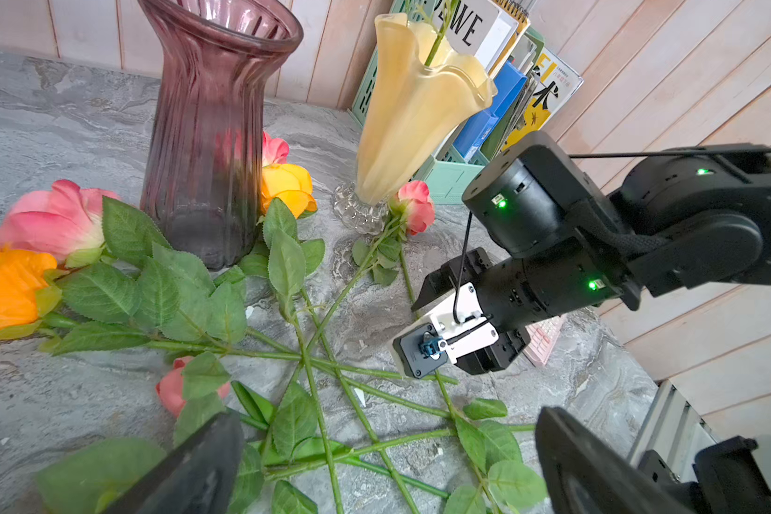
Do I correct left or right to get aligned with the green flower stem seen at (351,396)?
Left
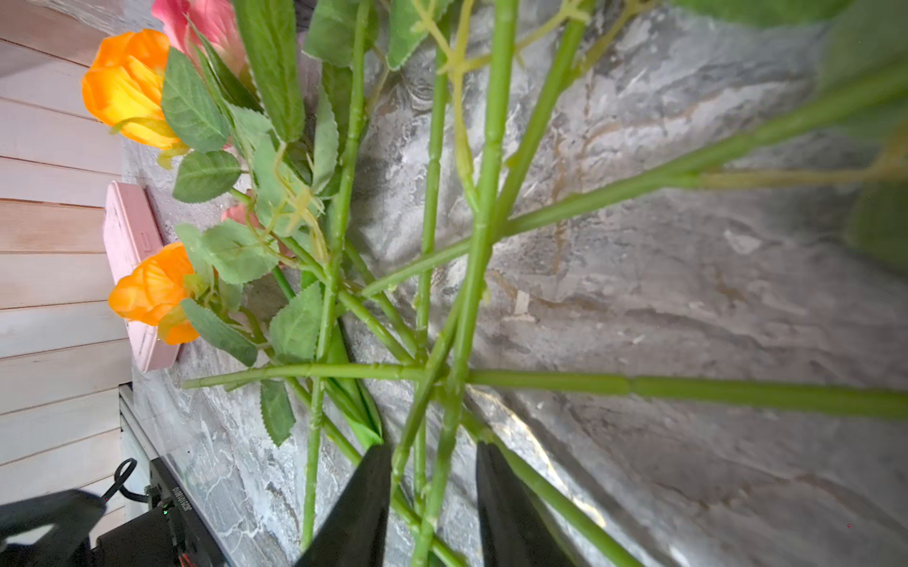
Do I correct left or right to get aligned with the green flower stem seen at (792,124)?
Right
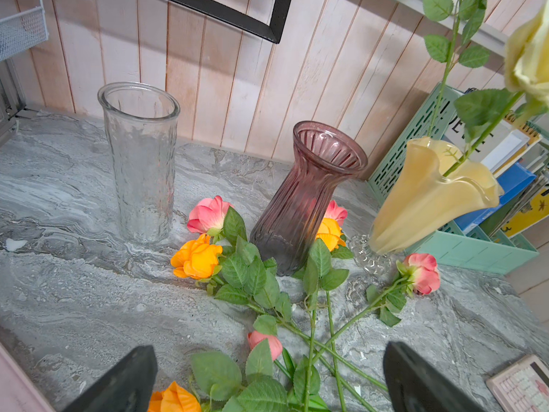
Do I correct left or right to get aligned with the green flower stem seen at (339,384)?
Right
